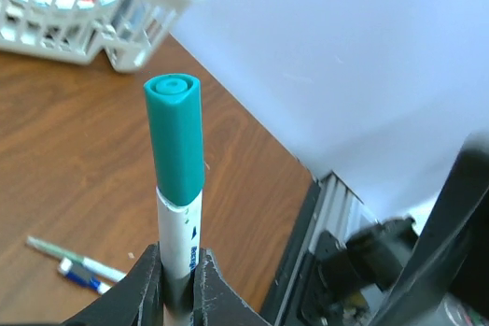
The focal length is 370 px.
Q: How broad is the teal-green pen cap (cm)? Return JSON.
A: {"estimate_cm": 1.2}
